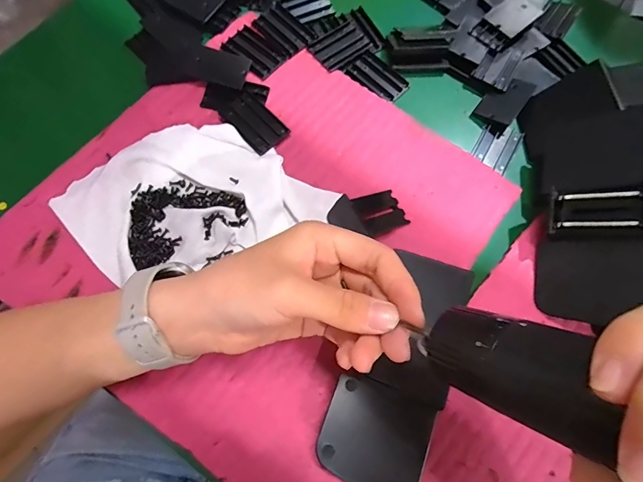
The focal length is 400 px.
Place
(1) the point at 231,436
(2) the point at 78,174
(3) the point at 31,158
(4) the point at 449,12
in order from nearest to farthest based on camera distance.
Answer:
(1) the point at 231,436 < (2) the point at 78,174 < (4) the point at 449,12 < (3) the point at 31,158

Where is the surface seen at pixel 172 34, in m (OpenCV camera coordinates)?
(-0.141, -0.196, 0.379)

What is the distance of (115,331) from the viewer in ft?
0.734

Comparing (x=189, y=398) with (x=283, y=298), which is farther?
(x=189, y=398)

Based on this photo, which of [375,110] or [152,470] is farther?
[152,470]

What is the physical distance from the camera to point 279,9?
0.389m

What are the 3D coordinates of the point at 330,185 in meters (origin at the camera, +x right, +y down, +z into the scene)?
(0.007, -0.046, 0.340)

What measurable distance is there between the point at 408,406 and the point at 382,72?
0.970 feet

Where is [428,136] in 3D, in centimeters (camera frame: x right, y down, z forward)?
(9.6, -9.4, 36.6)

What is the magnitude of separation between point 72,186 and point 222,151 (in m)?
0.123

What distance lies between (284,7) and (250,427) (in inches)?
14.75

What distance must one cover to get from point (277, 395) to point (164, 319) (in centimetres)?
10.9

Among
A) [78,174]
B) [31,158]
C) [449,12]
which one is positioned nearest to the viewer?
[78,174]

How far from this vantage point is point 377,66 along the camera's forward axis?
389mm

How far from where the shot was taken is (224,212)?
1.051 ft

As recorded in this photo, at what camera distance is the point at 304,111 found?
365 millimetres

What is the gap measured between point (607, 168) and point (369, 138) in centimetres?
18.3

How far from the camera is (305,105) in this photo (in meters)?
0.367

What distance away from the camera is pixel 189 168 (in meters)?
0.329

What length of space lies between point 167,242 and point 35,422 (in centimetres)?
82.6

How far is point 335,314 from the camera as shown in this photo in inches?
7.92

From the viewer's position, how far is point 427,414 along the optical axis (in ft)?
0.889
